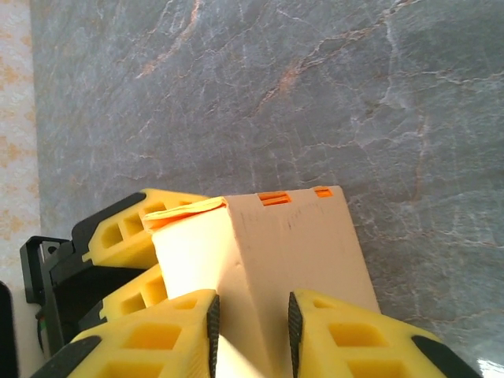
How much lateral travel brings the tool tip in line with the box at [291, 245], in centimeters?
right: 1.3 centimeters
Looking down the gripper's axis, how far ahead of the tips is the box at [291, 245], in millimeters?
20 millimeters
